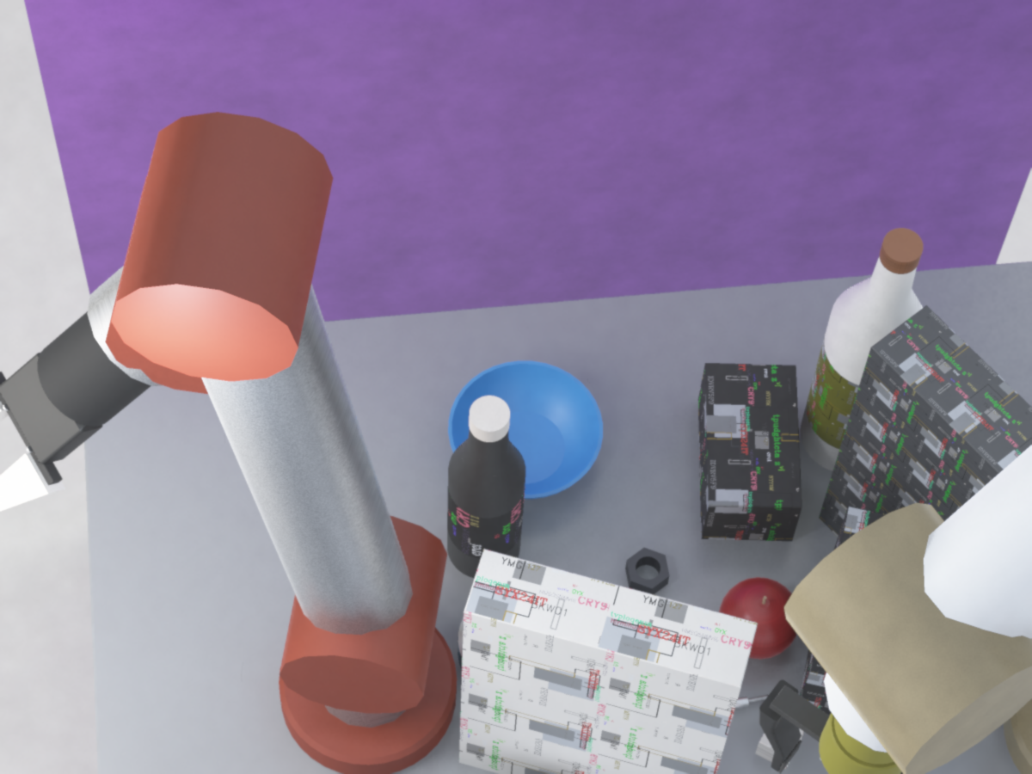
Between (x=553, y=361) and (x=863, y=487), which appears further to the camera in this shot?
(x=553, y=361)

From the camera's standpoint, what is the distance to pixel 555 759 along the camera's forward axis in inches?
77.47

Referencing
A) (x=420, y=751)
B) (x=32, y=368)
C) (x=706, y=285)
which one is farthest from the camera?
(x=706, y=285)

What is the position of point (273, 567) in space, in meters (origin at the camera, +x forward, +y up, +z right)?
(2.108, -0.146, -0.197)

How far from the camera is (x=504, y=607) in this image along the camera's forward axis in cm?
177.6

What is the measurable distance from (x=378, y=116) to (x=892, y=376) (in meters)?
0.596

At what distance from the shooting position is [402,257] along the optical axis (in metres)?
2.487

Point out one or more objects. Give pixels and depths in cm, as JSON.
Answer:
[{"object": "bottle", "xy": [485, 489], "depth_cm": 197.6}]

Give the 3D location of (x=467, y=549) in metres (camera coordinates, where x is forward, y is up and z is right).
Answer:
(2.065, -0.129, -0.039)

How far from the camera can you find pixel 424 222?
243.6 cm

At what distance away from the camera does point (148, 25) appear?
2.122 meters

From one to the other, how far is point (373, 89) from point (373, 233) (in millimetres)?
233

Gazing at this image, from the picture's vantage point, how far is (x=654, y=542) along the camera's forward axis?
2129 mm

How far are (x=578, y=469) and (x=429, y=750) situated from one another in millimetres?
269

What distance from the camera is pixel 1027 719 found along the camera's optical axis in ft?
6.650

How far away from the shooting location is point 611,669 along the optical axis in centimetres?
178.9

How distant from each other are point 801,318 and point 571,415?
22.7 centimetres

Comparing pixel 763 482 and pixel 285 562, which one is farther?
pixel 763 482
